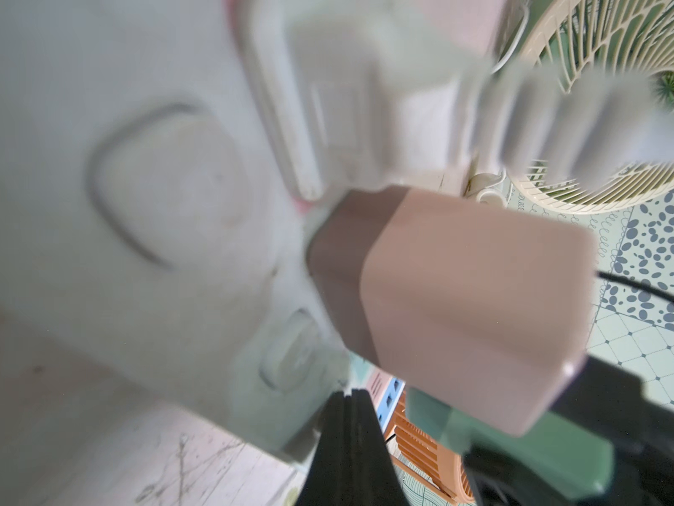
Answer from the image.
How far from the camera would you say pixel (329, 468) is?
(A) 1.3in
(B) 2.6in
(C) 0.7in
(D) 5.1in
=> B
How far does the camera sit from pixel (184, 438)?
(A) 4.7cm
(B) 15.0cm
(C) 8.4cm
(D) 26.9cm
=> C
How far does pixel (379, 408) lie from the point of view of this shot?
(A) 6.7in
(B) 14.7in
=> A
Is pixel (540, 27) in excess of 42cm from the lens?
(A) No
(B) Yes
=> A
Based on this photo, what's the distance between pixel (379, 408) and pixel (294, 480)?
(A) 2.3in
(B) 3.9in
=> A
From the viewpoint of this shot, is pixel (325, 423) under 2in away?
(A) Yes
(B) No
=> B
